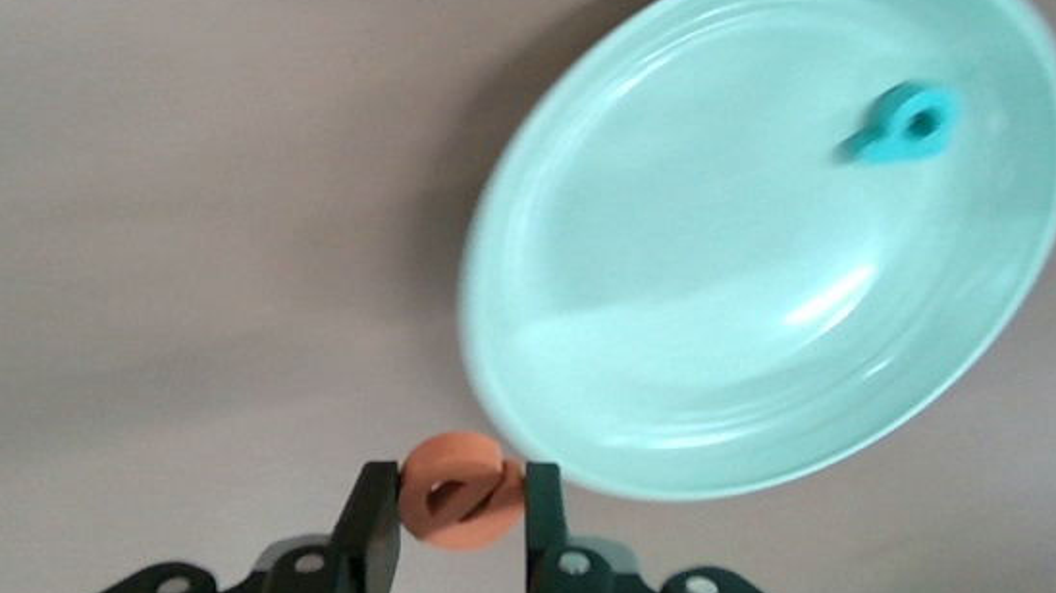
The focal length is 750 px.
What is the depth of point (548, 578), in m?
0.114
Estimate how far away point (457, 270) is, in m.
0.244
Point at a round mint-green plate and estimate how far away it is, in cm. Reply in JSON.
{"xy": [702, 328], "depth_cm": 26.8}
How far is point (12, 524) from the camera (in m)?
0.264
